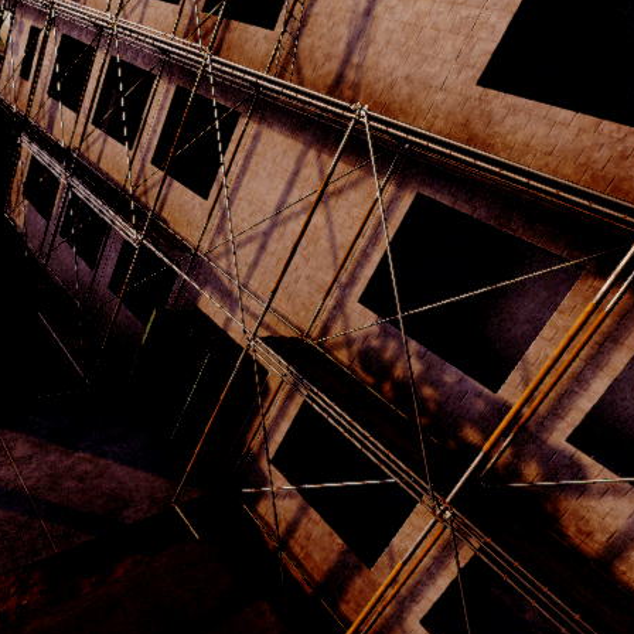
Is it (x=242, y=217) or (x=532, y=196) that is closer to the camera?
(x=532, y=196)

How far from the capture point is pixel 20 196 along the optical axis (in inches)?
707

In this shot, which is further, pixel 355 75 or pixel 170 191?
pixel 170 191

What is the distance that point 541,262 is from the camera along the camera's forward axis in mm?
14336

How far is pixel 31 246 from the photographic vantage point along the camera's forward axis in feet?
54.4

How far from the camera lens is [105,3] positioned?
1461cm

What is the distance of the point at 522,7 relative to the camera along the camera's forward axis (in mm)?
7453

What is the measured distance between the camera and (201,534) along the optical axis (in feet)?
28.8

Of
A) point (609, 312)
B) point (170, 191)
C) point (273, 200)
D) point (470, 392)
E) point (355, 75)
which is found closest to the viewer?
point (609, 312)

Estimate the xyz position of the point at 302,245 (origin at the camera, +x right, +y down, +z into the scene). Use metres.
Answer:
(-0.35, -1.47, 9.49)

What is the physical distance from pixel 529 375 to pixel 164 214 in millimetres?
9794

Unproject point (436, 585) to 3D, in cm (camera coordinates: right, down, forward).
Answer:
(195, 446, 748)

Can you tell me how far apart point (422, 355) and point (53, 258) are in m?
14.4

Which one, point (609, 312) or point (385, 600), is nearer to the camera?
point (609, 312)

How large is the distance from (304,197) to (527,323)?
29.0 feet

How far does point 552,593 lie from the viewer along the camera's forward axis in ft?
16.5

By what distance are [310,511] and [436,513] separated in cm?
388

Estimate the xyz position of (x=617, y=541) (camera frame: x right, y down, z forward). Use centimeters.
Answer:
(396, 300, 618)

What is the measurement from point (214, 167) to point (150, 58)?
3.42 meters

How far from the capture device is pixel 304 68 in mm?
9708

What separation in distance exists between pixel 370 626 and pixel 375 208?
7.48 m

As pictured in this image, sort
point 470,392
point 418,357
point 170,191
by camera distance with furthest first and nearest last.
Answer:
1. point 170,191
2. point 418,357
3. point 470,392

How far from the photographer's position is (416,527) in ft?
25.4
